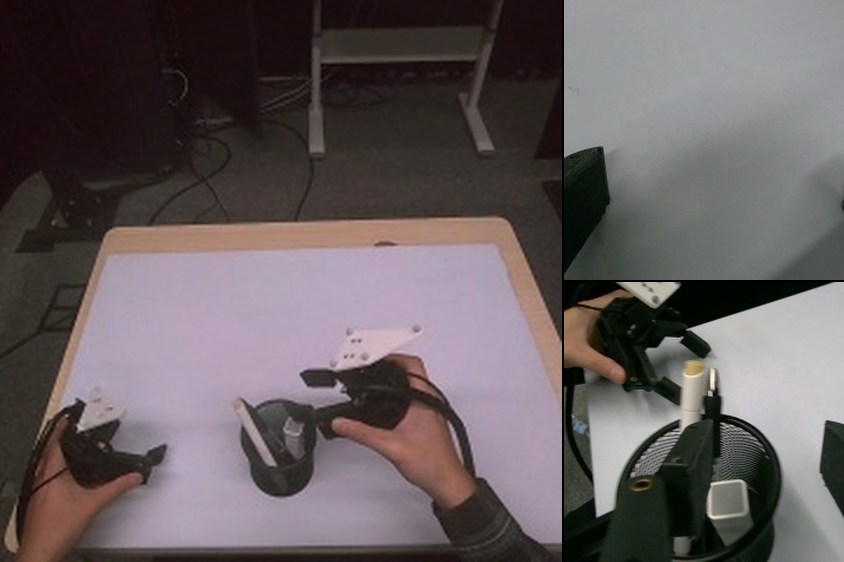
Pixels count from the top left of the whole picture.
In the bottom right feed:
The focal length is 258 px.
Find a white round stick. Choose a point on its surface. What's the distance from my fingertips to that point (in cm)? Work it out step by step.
Where the fingertips would meet: at (762, 435), depth ≈ 11.2 cm
White round stick: at (691, 393), depth ≈ 14.9 cm
Ahead = object depth - fingertip depth = 14.9 - 11.2 = 3.7 cm
Right of the fingertips ≈ -3.8 cm
Down from the fingertips ≈ -2.2 cm
Distance = √(ahead² + right² + down²) = √(3.7² + (-3.8)² + (-2.2)²) = 5.7 cm
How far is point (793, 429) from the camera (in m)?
0.28
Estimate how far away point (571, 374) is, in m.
0.37
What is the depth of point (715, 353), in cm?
38.2
